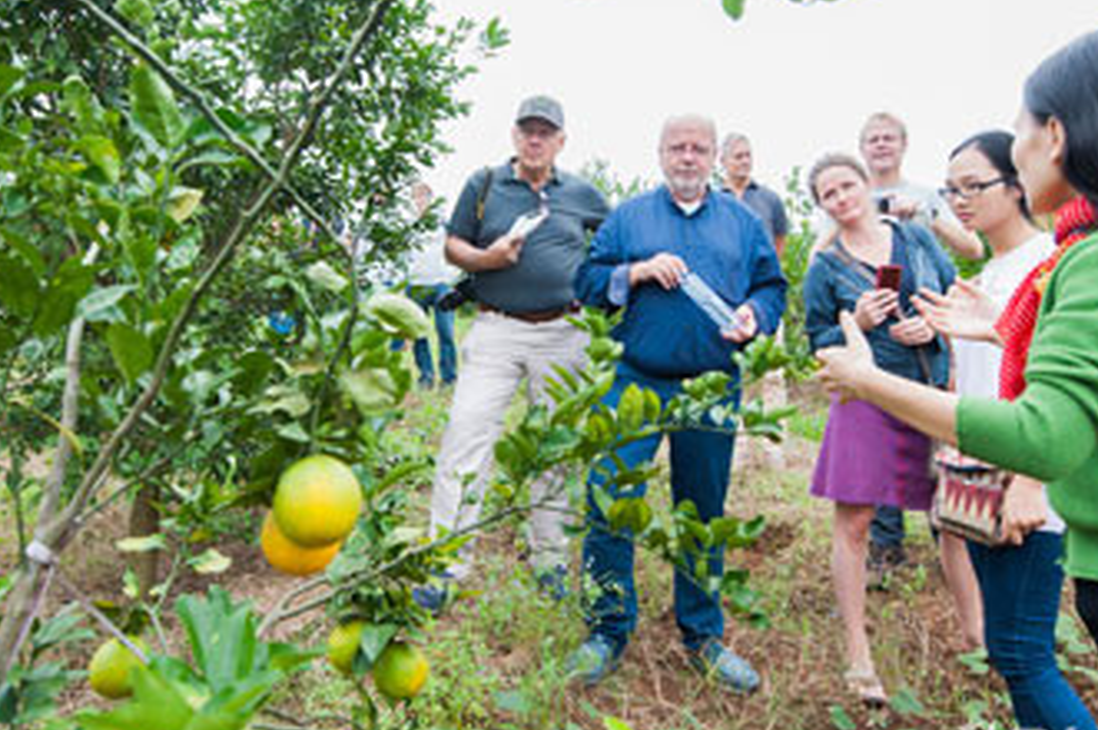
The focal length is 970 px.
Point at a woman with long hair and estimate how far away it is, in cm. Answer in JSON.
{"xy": [1026, 549], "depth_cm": 185.3}
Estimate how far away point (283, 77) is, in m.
2.690
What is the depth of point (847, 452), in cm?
235.7
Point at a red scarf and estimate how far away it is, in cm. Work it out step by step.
Pixel: (1033, 296)
Opposite edges: (1000, 389), (1079, 200)
Apparent size = √((1079 - 1000)² + (389 - 200)²) = 205 px
Actual size ≈ 33.6 cm
Depth = focal length × actual size / apparent size = 970 × 33.6 / 205 = 159.0 cm
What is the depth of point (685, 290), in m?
2.441
